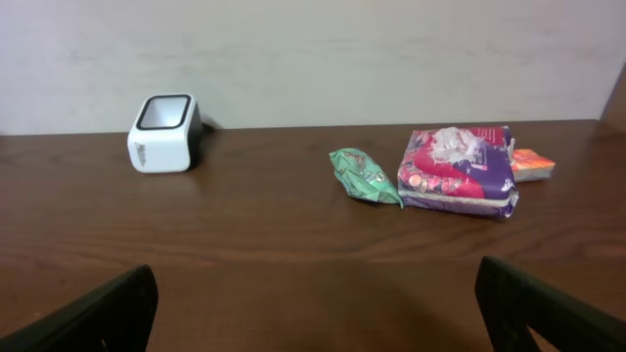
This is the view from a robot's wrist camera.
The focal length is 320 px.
The point at (41, 87) sits 58cm from the camera.
The point at (357, 153) lies at roughly 42cm from the camera.
Depth-wise, of the point at (360, 222) and the point at (119, 60), the nearer is the point at (360, 222).
Measured from the camera, the closer of the point at (568, 131) and the point at (251, 330) is the point at (251, 330).
The estimated depth of the point at (541, 62) from the camera is 55cm.
From the point at (357, 153) to the point at (119, 60) it is 45cm.
